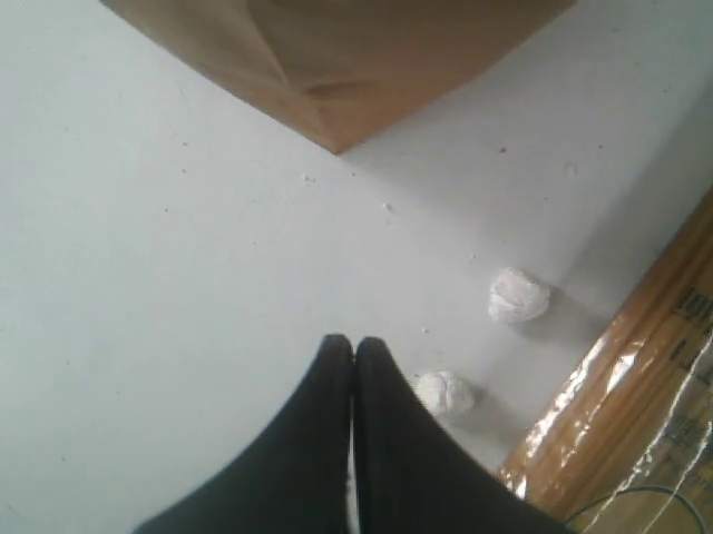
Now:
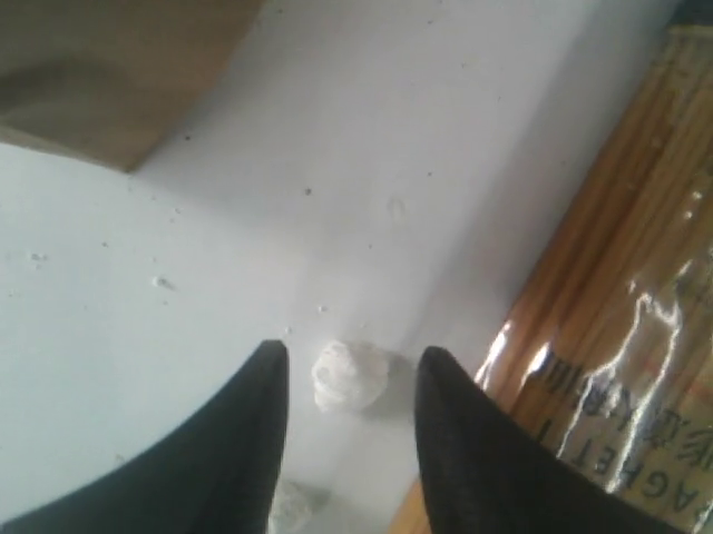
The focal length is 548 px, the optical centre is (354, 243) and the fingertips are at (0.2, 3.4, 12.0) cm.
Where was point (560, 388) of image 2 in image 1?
[697, 316]
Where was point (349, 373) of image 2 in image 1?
[525, 287]
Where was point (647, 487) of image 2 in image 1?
out of view
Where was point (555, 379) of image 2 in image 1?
[693, 309]
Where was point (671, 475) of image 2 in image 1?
out of view
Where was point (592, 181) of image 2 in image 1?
out of view
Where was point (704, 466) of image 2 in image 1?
out of view
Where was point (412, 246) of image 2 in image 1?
[578, 202]
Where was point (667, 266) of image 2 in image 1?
out of view
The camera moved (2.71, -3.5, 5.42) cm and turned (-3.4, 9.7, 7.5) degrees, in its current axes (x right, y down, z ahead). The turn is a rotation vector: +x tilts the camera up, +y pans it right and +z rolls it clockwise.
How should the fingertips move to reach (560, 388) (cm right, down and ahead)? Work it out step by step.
In image 1: (697, 316)
Lens distortion: small
Without the rotation = (697, 316) rotated by (3.4, -9.7, -7.5) degrees = (582, 243)
Parallax in y = 243 − 388 = -145 px
Pixels from centre = 243 − 243 = 0 px
Depth = (focal length × move down − pixels from centre × move ahead) ÷ parallax = (548 × (-3.5) − 0 × 5.42) ÷ (-145) = (-1918 − 0) ÷ (-145) = -1918 ÷ (-145) = 13.2 cm
Right of the camera = (x − centre x) × depth ÷ focal length = (560 − 354) × 13.2 ÷ 548 = 5.0 cm
Down from the camera = (y − centre y) × depth ÷ focal length = (388 − 243) × 13.2 ÷ 548 = 3.5 cm
Offset = (right, down, depth) − fingertips = (5.0, 3.5, 13.2) − (0.2, 3.4, 12.0) = (4.8, 0.1, 1.2) cm
Between the fingers? maybe
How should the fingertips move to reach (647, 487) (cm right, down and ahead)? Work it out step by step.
In image 1: out of view, so can't triangulate
Estimated depth ≈ 13.8 cm
Right of the camera = (x − centre x) × depth ÷ focal length = (647 − 354) × 13.8 ÷ 548 = 7.4 cm
Down from the camera = (y − centre y) × depth ÷ focal length = (487 − 243) × 13.8 ÷ 548 = 6.1 cm
Offset = (right, down, depth) − fingertips = (7.4, 6.1, 13.8) − (0.2, 3.4, 12.0) = (7.2, 2.7, 1.8) cm
Between the fingers? no
